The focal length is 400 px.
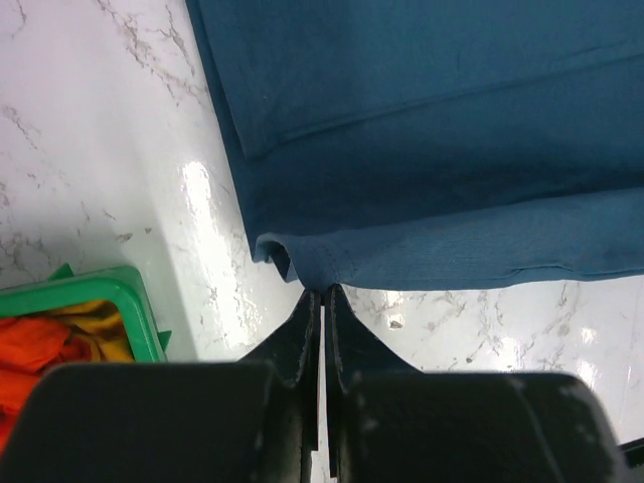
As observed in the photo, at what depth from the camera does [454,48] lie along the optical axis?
0.258m

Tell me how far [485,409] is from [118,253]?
26.5 cm

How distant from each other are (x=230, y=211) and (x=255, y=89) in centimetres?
7.8

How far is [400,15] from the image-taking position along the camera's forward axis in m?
0.244

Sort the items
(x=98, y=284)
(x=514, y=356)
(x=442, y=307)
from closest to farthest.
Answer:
1. (x=98, y=284)
2. (x=442, y=307)
3. (x=514, y=356)

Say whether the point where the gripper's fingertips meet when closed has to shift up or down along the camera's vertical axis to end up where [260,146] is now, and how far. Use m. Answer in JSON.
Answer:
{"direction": "up", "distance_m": 0.080}

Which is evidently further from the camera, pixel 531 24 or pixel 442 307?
pixel 442 307

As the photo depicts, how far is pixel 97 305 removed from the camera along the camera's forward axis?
23.4cm

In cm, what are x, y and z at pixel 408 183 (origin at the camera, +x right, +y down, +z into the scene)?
(5.7, -4.2, 28.0)

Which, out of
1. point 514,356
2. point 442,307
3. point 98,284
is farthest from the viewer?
point 514,356

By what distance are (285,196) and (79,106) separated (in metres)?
0.130

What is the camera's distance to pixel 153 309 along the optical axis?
0.269 m

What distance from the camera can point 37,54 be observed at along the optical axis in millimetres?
212

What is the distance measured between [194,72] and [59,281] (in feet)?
0.448

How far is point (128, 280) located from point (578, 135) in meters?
0.323

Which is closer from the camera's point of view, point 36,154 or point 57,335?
point 57,335

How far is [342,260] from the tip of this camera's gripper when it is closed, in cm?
1.5

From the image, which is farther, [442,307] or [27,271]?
[442,307]

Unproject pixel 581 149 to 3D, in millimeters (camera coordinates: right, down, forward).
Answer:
(192, -71, 295)

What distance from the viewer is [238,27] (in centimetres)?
22.8

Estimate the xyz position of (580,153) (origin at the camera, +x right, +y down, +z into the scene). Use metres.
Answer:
(0.191, -0.068, 0.296)

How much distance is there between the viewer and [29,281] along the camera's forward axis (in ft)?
0.806

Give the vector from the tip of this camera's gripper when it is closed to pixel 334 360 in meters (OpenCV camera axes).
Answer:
(0.003, 0.005, -0.070)

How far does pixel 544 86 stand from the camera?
0.279 m

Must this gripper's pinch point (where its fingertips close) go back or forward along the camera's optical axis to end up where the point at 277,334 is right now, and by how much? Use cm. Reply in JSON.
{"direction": "back", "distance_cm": 5.4}

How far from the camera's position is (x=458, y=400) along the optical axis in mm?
32

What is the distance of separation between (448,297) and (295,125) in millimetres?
180
